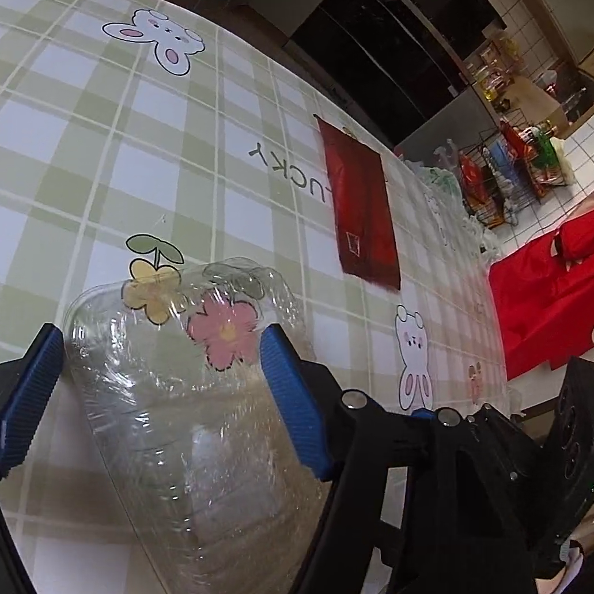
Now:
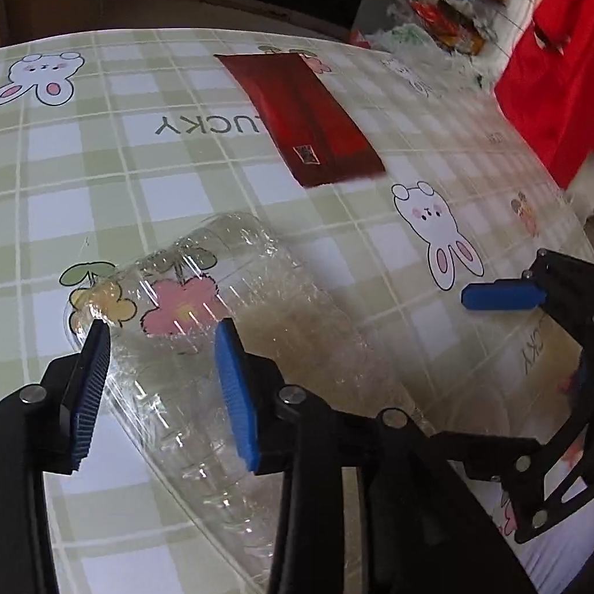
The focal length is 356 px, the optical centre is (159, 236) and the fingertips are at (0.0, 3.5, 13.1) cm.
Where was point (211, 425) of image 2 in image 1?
[197, 452]
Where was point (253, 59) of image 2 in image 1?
[343, 137]
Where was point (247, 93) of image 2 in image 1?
[327, 163]
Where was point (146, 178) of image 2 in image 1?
[230, 189]
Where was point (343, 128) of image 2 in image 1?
[386, 237]
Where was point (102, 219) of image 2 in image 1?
[183, 205]
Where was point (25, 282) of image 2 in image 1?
[90, 224]
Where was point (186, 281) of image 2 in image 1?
[235, 301]
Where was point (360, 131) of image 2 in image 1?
[396, 248]
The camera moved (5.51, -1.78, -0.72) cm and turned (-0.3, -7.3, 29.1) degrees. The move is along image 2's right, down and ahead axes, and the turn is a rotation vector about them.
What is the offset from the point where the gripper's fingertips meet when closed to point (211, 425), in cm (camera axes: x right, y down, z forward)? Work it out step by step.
Match in image 1: (197, 452)
Lens distortion: too large to triangulate
Estimated depth: about 13.1 cm
Right of the camera: about 2.1 cm
Down from the camera: about 7.8 cm
From the fingertips = (right, down, depth) - fingertips = (2.1, 7.8, 13.1) - (0.0, 3.5, 13.1) = (2.1, 4.3, 0.0) cm
Would closing now pinch that exact spot? no
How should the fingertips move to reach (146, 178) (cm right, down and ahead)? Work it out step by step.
Match in image 1: (230, 189)
Lens distortion: small
Without the rotation = (230, 189) rotated by (0.3, 7.3, -29.1) degrees = (243, 145)
Disparity in x = 243 - 146 = 97 px
Pixels from centre = 243 - 159 = 84 px
Depth = (focal length * move right - pixels from centre * move ahead) / disparity = (356 * 5.51 - 84 * (-0.72)) / 97 = (1961.56 - (-60.48)) / 97 = 2022.04 / 97 = 20.8 cm
Right of the camera = (x - centre x) * depth / focal length = (146 - 159) * 20.8 / 356 = -0.8 cm
Down from the camera = (y - centre y) * depth / focal length = (178 - 236) * 20.8 / 356 = -3.4 cm
From the fingertips = (right, down, depth) - fingertips = (-0.8, -3.4, 20.8) - (0.0, 3.5, 13.1) = (-0.8, -6.9, 7.7) cm
Would closing now pinch that exact spot? no
